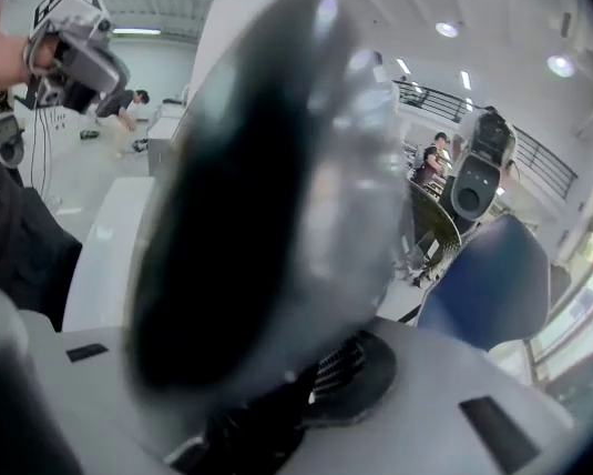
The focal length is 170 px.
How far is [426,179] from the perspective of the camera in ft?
8.65

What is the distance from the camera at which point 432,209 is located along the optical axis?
0.48 meters

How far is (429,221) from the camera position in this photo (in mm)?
509

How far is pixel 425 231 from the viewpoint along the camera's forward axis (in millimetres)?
535

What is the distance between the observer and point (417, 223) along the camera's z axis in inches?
21.61

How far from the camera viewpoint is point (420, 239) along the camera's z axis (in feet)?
1.84
